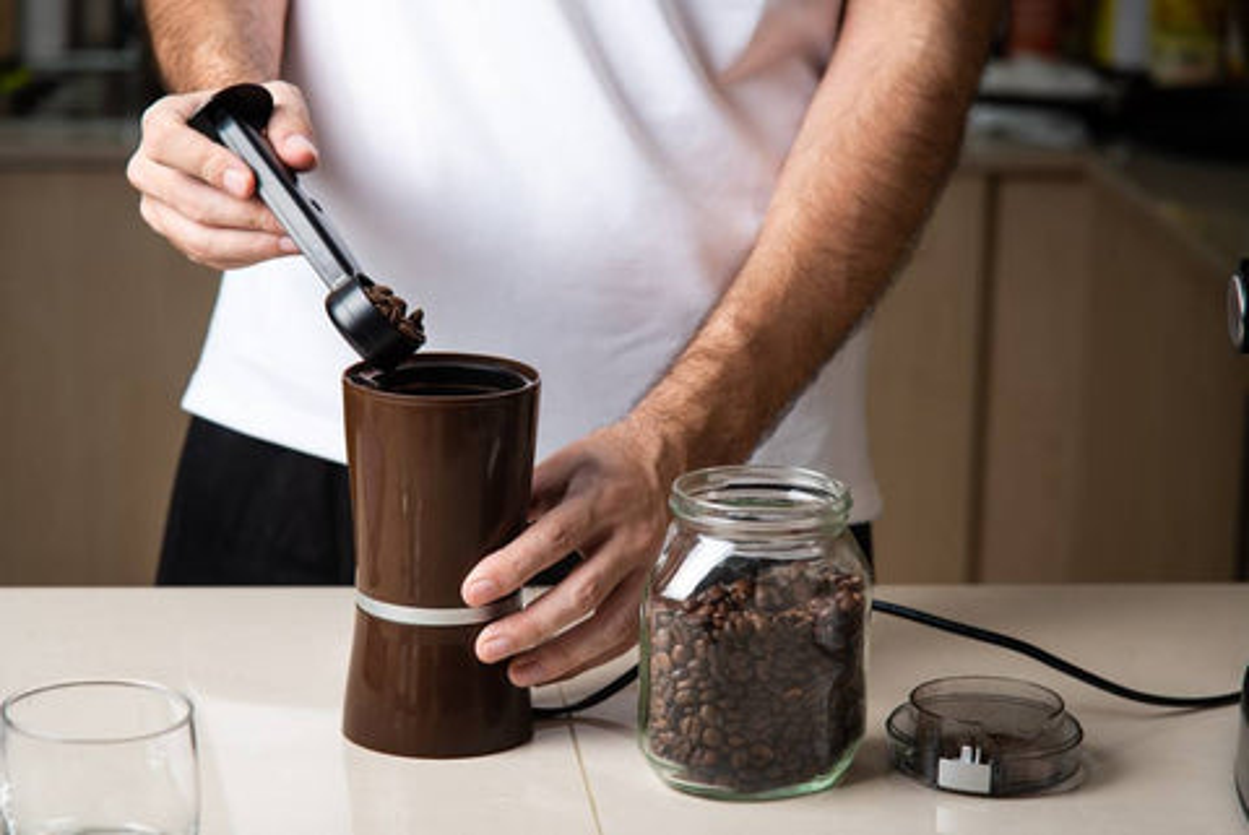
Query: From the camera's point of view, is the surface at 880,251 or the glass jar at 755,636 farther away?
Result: the surface at 880,251
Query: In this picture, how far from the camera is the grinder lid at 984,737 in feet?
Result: 5 feet
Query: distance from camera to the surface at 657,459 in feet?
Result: 5 feet
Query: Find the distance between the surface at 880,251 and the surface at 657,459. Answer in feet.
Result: 1 foot
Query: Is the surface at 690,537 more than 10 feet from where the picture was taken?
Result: nope
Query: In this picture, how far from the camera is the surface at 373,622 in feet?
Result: 5 feet
